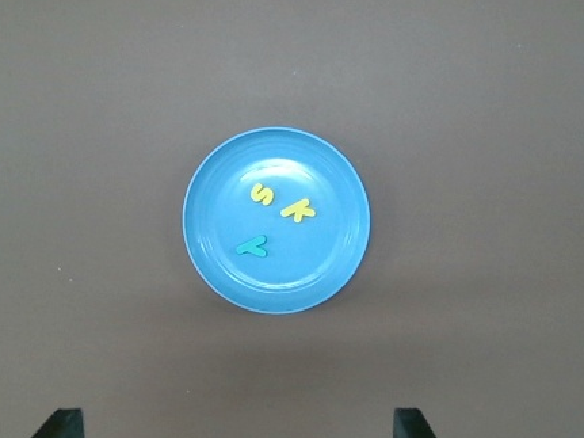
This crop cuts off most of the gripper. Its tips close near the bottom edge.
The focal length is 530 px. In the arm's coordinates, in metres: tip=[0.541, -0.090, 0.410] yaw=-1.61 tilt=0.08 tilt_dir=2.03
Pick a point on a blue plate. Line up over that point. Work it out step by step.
Blue plate: at (207, 182)
Going straight down, the gripper lands at: (290, 231)
Offset right in the picture ≈ -0.086 m
Offset up in the picture ≈ 0.056 m
Picture right, in the arm's axes = (cos(yaw), sin(yaw)) = (cos(-1.61), sin(-1.61)) = (-0.039, -0.999)
Picture up, in the arm's axes = (-sin(yaw), cos(yaw)) = (0.999, -0.039)
Move = offset right * picture right + offset up * picture up = -0.086 * (-0.039, -0.999) + 0.056 * (0.999, -0.039) = (0.059, 0.084) m
Goal = tip + move = (0.541, -0.090) + (0.059, 0.084) = (0.600, -0.006) m
Length of the move = sqrt(0.059^2 + 0.084^2) = 0.103 m
Lined up already (within 0.02 m)? 0.103 >= 0.02, so no
